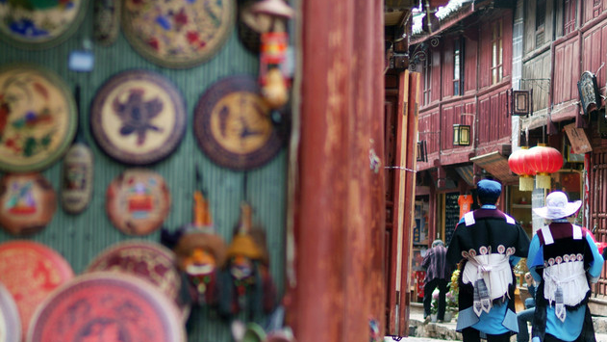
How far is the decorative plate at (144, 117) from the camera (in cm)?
827.0
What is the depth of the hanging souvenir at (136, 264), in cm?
822.0
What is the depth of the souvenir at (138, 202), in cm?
830.0
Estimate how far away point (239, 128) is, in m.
8.285
